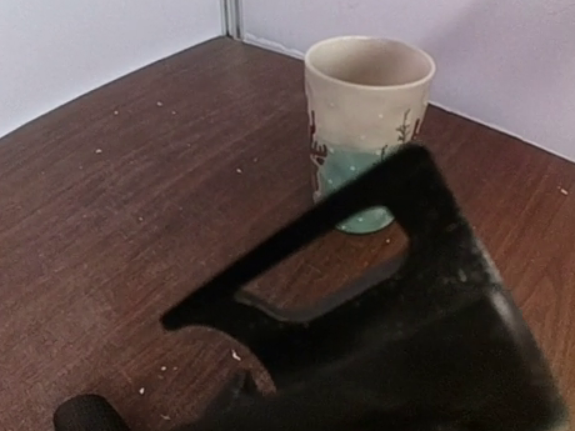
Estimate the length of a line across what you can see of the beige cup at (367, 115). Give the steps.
Real size ≈ 7.8 cm
Endpoints: (310, 120), (423, 111)
Apparent size = sqrt((423 - 310)^2 + (120 - 111)^2) = 113 px
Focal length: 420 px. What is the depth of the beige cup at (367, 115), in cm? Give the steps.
Distance from the camera = focal length * real size / apparent size = 420 * 7.8 / 113 = 29.0 cm
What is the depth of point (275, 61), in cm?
61.3
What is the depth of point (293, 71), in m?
0.588
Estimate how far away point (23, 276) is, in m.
0.280
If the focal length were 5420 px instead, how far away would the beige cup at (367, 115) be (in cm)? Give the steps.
Distance from the camera = focal length * real size / apparent size = 5420 * 7.8 / 113 = 374.1 cm
